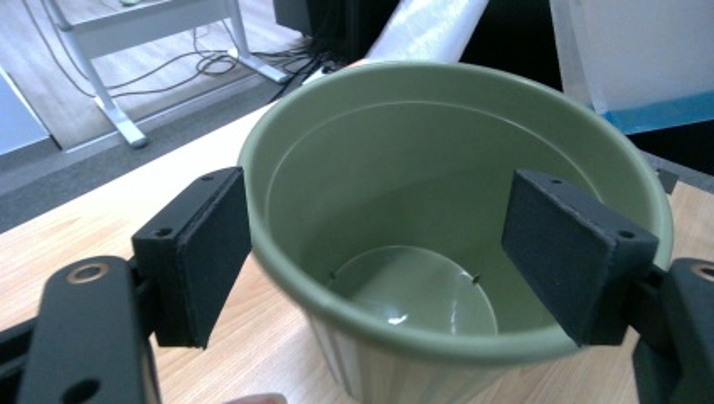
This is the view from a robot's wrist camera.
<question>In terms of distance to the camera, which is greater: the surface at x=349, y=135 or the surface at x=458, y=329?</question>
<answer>The surface at x=458, y=329.</answer>
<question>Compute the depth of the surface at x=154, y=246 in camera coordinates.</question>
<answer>Approximately 6.8 centimeters.</answer>
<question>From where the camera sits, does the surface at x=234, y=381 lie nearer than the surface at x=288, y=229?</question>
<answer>No.</answer>
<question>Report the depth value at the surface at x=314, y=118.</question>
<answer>Approximately 25.5 centimeters.</answer>
